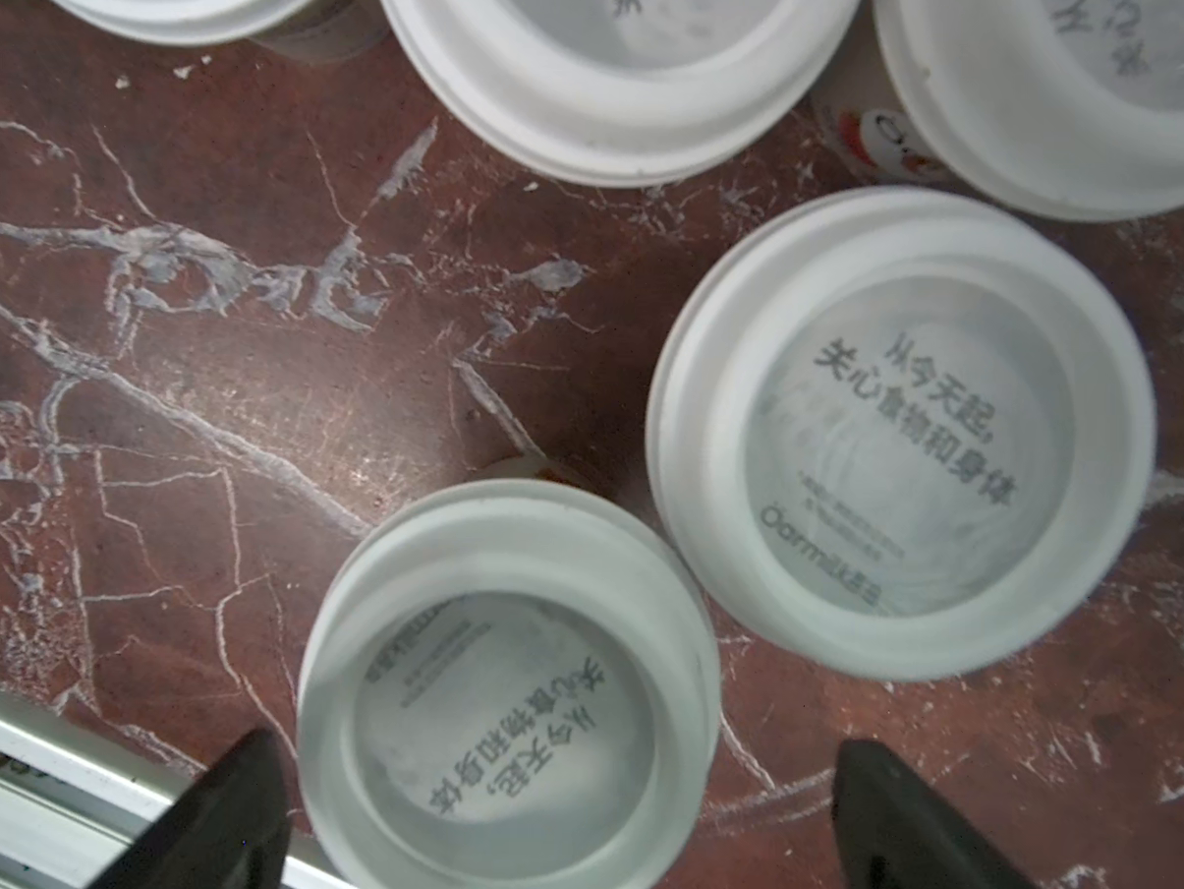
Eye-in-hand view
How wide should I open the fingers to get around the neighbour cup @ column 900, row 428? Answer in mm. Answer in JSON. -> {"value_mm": 71}
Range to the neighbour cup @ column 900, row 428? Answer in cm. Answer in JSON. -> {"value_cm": 10.4}
